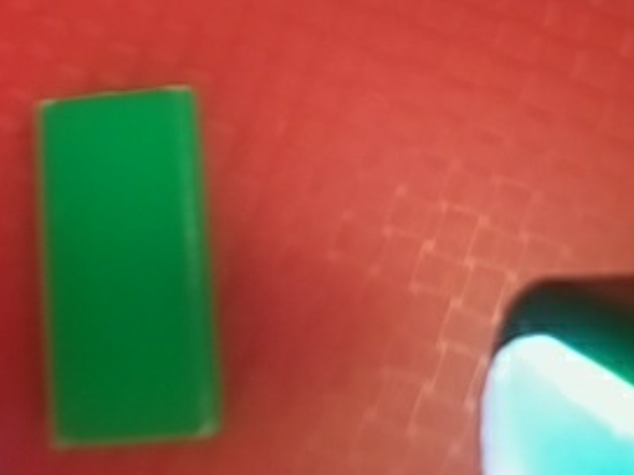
<question>Okay, and how long is the green block? Roughly is fine.</question>
<answer>6 centimetres.</answer>
<question>Is the green block small enough across to fit a 6 centimetres opening? Reply YES or NO.</question>
<answer>YES</answer>
